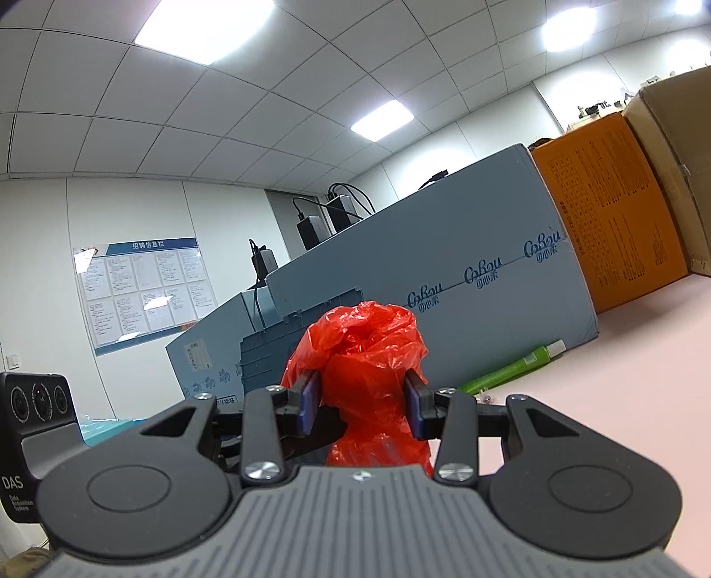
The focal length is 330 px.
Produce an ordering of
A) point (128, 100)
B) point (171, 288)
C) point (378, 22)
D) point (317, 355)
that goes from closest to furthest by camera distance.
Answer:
point (317, 355) → point (128, 100) → point (378, 22) → point (171, 288)

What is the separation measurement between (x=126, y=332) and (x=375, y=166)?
3642mm

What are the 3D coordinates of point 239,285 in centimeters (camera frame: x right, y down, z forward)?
(-110.5, -8.9, 292.0)

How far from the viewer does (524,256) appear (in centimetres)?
37.5

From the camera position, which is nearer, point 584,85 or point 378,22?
point 378,22

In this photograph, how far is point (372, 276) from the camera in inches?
18.55

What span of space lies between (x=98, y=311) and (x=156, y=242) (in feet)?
2.60

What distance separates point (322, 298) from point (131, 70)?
1.97m

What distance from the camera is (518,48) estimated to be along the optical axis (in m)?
2.31

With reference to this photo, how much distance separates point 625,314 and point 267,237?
3459 mm

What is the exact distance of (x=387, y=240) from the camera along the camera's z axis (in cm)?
45.4

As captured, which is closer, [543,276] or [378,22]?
[543,276]

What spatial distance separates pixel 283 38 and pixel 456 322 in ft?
7.00

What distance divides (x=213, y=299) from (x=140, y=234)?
84.4 cm

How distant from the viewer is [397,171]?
4144mm

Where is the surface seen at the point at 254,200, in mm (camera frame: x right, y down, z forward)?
(-1173, -1056, 3465)

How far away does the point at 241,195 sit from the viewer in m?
3.31

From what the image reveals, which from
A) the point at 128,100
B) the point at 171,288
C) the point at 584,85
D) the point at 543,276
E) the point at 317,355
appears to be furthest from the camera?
the point at 584,85

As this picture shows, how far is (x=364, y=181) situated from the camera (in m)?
4.38

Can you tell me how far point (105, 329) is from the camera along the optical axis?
172.6 centimetres

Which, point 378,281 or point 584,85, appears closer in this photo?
point 378,281

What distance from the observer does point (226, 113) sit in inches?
83.41

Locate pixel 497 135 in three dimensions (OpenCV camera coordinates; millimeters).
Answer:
(1672, -1941, 3433)
